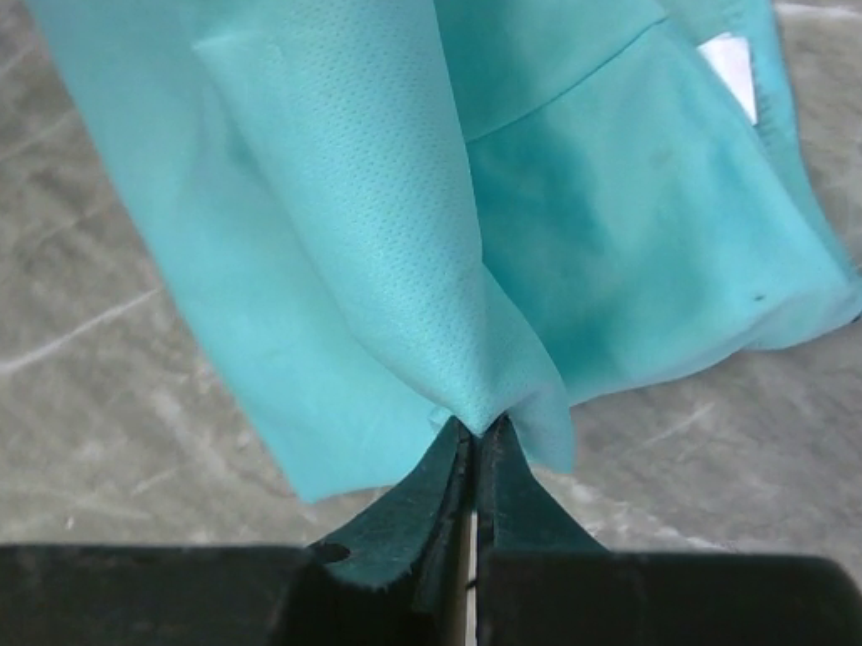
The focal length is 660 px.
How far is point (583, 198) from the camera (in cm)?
21.1
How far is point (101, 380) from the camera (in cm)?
29.6
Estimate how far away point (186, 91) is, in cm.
23.6
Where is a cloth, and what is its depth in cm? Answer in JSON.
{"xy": [429, 186], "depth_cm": 13.0}
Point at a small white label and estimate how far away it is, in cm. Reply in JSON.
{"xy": [727, 52], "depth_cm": 19.1}
